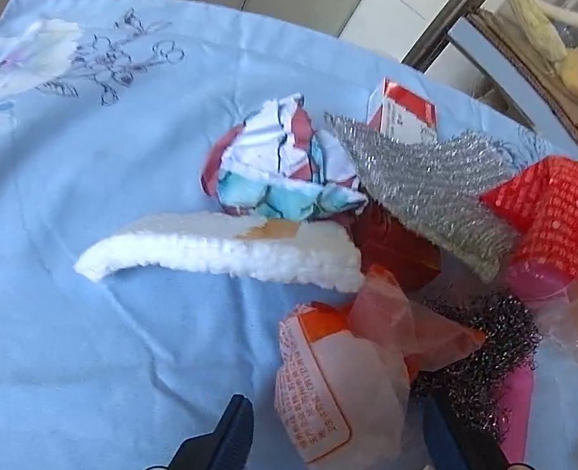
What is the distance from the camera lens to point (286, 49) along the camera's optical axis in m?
0.242

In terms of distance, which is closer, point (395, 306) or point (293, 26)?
point (395, 306)

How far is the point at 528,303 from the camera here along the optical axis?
135 mm

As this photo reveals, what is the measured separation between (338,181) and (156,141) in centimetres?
9.4

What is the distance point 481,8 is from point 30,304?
59.2cm

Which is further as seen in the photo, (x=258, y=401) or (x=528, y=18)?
(x=528, y=18)

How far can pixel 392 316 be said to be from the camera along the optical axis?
0.109 meters

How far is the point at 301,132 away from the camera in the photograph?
144 mm

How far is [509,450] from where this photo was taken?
136 mm

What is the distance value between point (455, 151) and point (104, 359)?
19.3cm

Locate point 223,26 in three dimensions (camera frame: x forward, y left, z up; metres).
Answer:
(0.232, 0.047, 0.140)

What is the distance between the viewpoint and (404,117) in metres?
0.219

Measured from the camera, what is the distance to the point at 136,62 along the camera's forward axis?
197mm

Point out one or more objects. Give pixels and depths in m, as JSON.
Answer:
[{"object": "orange wrapper", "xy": [338, 400], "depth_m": 0.102}, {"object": "red bag", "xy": [572, 230], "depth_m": 0.106}, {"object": "white fleecy strip", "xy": [225, 252], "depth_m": 0.115}, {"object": "wadded printed paper", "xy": [282, 167], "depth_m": 0.140}, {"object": "dark steel-wool ball", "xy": [484, 337], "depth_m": 0.122}]

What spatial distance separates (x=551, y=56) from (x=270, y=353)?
57.6 centimetres

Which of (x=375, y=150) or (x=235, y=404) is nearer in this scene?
(x=235, y=404)

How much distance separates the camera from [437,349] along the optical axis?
0.372ft

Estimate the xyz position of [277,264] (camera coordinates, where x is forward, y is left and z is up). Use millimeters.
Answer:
(113, 3, -8)
